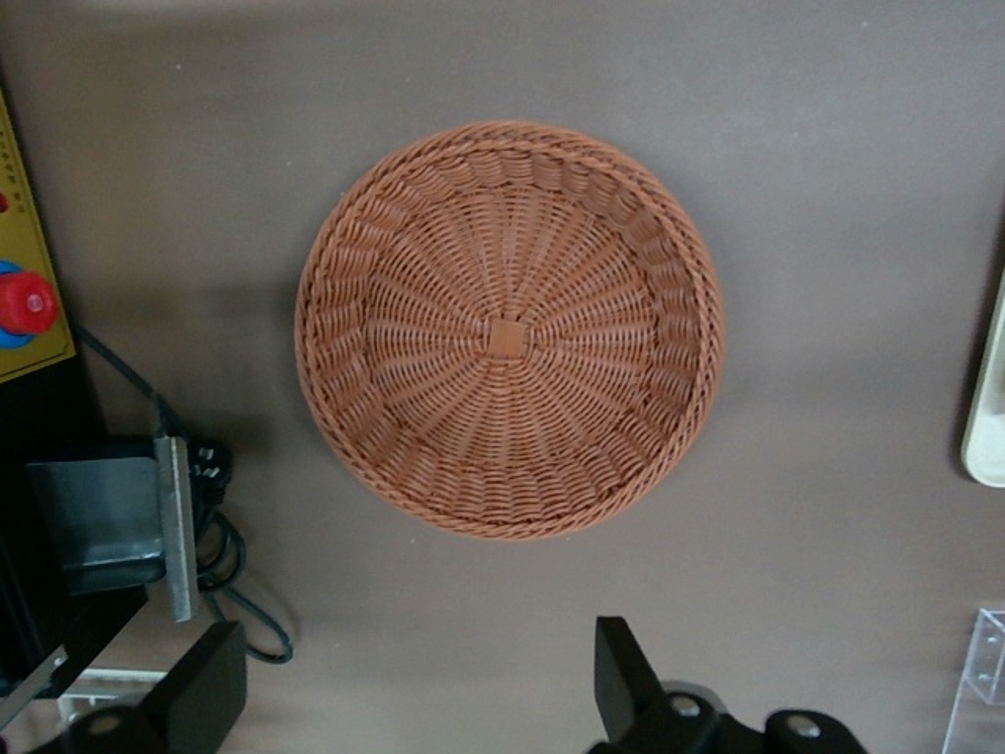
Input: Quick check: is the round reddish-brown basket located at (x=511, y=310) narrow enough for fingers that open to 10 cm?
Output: no
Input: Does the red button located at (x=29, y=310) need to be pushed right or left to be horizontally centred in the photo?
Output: right
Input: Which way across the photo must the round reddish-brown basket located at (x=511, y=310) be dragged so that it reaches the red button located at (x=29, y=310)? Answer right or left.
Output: left
